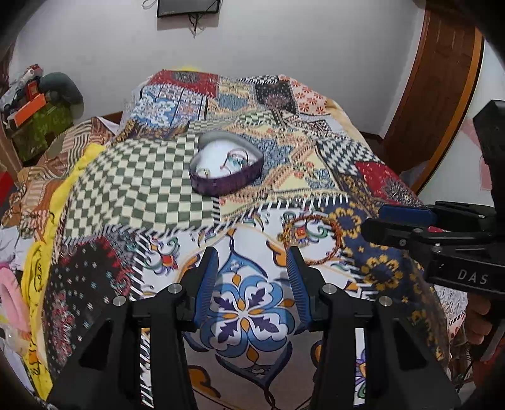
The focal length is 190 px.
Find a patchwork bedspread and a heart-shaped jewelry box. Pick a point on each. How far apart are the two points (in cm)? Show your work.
Patchwork bedspread: pixel (135, 226), depth ≈ 18.7 cm
Heart-shaped jewelry box: pixel (227, 162), depth ≈ 25.2 cm
Difference across the image ≈ 12.5 cm
Depth difference = 25.2 - 18.7 = 6.5 cm
Distance = sqrt(difference across the image^2 + depth difference^2) = sqrt(12.5^2 + 6.5^2) = 14.1 cm
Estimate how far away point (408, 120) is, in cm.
133.3
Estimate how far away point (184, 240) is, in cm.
18.3
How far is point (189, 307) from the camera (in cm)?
6.8
